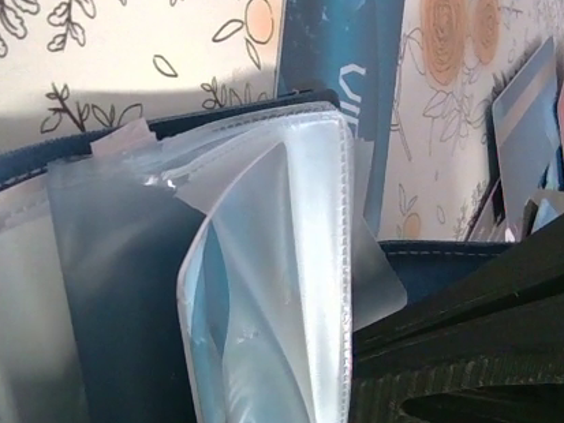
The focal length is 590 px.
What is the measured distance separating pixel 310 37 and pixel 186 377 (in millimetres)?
77

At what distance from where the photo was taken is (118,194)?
0.079 m

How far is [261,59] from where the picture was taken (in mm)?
117

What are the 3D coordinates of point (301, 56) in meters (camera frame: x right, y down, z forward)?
(0.004, -0.032, 0.128)

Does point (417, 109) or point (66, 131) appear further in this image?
point (417, 109)

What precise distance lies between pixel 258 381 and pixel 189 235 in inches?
1.22

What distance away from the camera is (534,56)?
270 mm

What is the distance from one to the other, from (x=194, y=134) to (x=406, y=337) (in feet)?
0.232

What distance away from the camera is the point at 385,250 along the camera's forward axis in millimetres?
154

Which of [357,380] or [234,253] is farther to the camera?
[357,380]

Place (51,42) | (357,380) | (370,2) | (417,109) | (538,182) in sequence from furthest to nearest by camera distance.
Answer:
(538,182) > (417,109) > (370,2) > (357,380) > (51,42)

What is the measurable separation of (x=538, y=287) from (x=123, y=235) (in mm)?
93

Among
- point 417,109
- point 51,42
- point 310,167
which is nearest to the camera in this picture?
point 51,42

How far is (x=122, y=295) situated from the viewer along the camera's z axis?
0.082 metres

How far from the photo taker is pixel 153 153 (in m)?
0.084

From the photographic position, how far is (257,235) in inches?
3.84

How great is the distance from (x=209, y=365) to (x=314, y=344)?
0.109 ft

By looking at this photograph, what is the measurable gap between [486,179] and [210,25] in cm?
16.8

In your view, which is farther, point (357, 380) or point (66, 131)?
point (357, 380)

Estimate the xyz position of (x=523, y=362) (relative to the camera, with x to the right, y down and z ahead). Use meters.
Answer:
(0.047, 0.030, 0.120)

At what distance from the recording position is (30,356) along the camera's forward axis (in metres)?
0.071

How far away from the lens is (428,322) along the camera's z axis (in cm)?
13.4

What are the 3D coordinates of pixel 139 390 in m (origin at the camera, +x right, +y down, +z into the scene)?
(-0.022, 0.027, 0.086)
